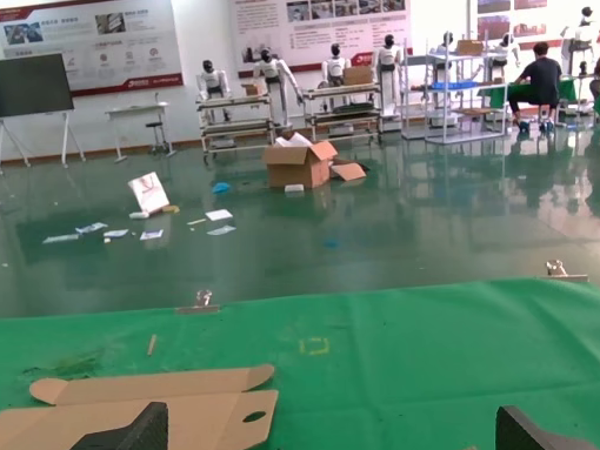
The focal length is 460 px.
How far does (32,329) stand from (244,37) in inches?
244.53

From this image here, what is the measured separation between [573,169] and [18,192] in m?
5.893

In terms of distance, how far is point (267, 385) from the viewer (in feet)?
1.821

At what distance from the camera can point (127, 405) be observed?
53.5 centimetres

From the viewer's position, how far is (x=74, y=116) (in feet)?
20.968

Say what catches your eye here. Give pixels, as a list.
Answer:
- holed lid [104, 428]

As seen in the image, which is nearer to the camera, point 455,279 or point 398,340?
point 398,340

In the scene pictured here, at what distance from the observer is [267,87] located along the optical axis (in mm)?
6398

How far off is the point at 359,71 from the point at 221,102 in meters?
1.949

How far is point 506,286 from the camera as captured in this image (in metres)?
0.725

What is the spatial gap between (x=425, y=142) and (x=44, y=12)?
5317 millimetres

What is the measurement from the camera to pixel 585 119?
610.5 cm

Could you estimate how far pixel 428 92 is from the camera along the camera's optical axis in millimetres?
6228

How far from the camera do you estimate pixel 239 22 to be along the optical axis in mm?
6244

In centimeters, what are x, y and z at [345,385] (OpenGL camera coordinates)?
(5.3, -18.8, -53.9)

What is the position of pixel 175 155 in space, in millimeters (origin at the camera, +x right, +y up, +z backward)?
(-1741, 976, -6482)

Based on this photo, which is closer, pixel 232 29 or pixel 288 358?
pixel 288 358

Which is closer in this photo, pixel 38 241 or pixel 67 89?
pixel 38 241
